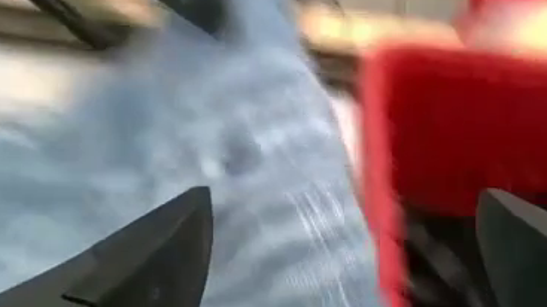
### please estimate depth for the spot at 397,57
a. 166.1 cm b. 38.4 cm c. 18.4 cm d. 79.8 cm
b

### depth of the spot at 431,49
a. 22.7 cm b. 67.3 cm c. 39.1 cm
c

### Tell me the distance from the viewpoint to the spot at 446,166.
a. 48.1 cm b. 71.0 cm
a

### How far back from the spot at 537,82 is the spot at 118,24 along the optical axis?
a. 12.2 cm b. 29.6 cm c. 7.9 cm d. 19.0 cm
b

### Report the depth value at the spot at 520,112.
a. 7.6 cm b. 42.2 cm c. 13.4 cm d. 23.8 cm
b

